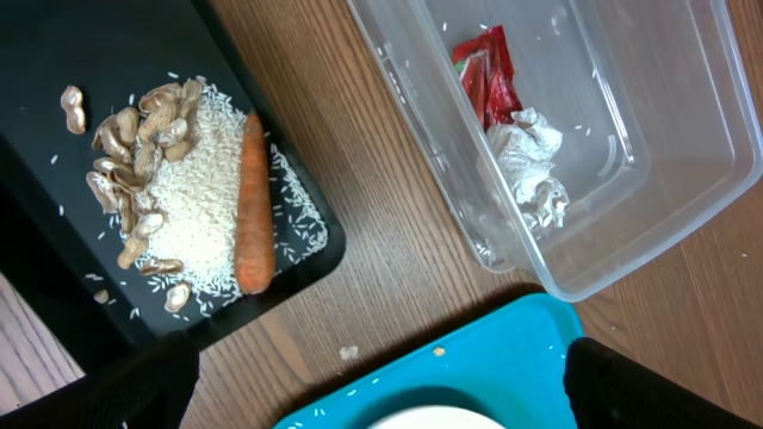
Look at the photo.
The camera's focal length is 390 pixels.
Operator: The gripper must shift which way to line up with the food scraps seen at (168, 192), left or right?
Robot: left
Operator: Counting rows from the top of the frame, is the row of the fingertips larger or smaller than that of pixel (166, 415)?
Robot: smaller
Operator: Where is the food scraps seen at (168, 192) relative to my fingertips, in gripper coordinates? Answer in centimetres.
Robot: left: 14.9 centimetres, then down: 3.1 centimetres, then forward: 17.6 centimetres
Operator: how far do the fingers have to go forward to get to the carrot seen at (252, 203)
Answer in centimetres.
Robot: 17.4 centimetres
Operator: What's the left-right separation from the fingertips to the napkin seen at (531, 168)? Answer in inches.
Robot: right: 3.9 inches
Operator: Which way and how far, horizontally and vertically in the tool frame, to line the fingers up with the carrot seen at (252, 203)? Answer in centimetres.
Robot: left: 9.1 centimetres, then down: 3.8 centimetres
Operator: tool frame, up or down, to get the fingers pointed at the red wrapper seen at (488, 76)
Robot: up
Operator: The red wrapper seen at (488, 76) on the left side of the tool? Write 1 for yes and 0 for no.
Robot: 0
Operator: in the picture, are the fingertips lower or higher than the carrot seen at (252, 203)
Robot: lower
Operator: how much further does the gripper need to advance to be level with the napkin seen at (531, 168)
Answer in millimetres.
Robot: 175 millimetres
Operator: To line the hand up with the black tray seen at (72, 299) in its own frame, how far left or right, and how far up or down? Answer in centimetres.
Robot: left: 20.8 centimetres, then down: 9.1 centimetres
